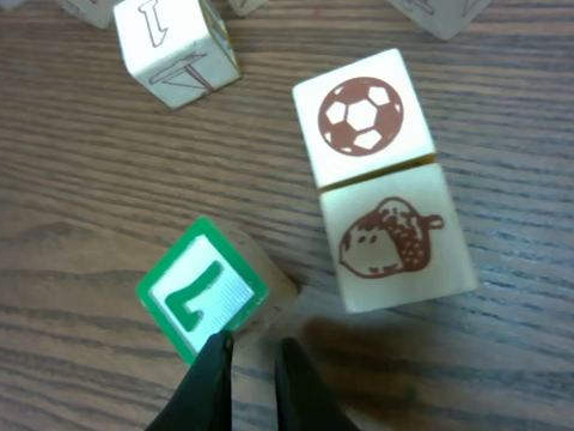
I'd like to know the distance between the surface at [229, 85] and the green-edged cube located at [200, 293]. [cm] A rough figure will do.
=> 8 cm
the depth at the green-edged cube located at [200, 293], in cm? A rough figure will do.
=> 10 cm
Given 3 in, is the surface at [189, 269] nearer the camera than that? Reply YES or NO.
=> NO
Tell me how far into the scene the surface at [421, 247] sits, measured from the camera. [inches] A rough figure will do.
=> 4 in
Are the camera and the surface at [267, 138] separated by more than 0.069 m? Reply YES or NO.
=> YES
